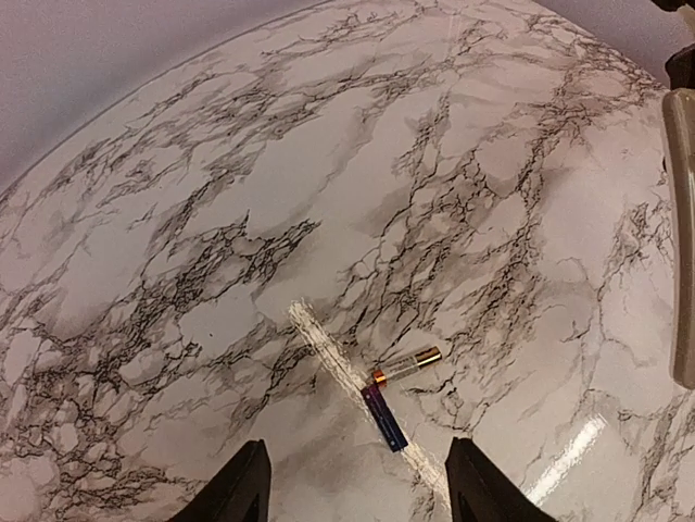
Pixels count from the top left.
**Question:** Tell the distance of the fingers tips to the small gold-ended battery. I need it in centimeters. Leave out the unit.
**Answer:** 11.7

